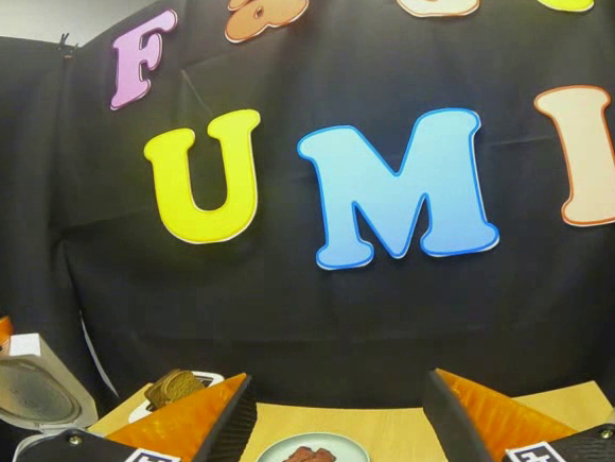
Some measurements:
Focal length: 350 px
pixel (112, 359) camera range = 87.7 cm
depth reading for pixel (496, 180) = 55.0 cm
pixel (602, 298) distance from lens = 47.6 cm
